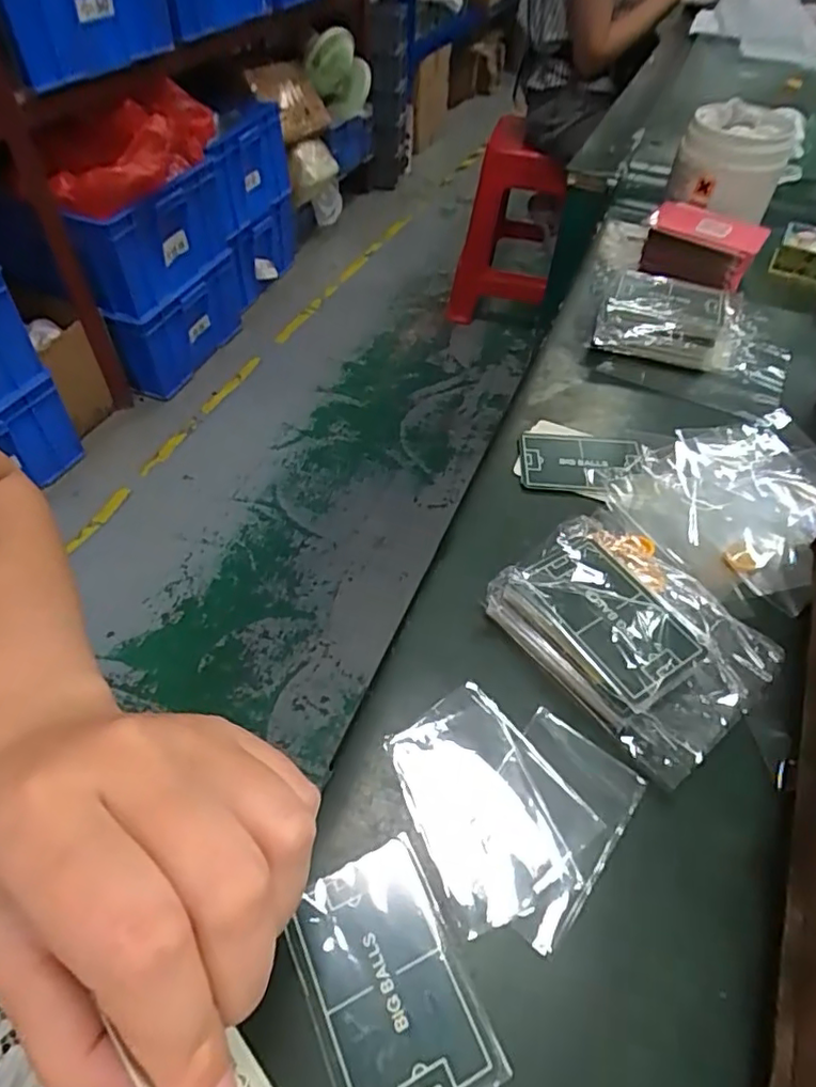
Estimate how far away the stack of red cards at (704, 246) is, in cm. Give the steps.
Edges: (649, 219), (762, 247)
Physical span ≈ 10.6 cm
Span in pixels = √((762 - 649)² + (247 - 219)²) = 116 px
Focal length ≈ 610 px
Depth = focal length × physical span / span in pixels = 610 × 10.6 / 116 = 55.7 cm
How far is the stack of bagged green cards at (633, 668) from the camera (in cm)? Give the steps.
Edges: (545, 544), (730, 729)
Physical span ≈ 13.3 cm
Span in pixels = √((730 - 545)² + (729 - 544)²) = 262 px
Depth = focal length × physical span / span in pixels = 610 × 13.3 / 262 = 31.0 cm
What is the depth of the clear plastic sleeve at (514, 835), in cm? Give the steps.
Edges: (385, 743), (607, 862)
Physical span ≈ 11.2 cm
Span in pixels = √((607 - 385)² + (862 - 743)²) = 252 px
Depth = focal length × physical span / span in pixels = 610 × 11.2 / 252 = 27.1 cm
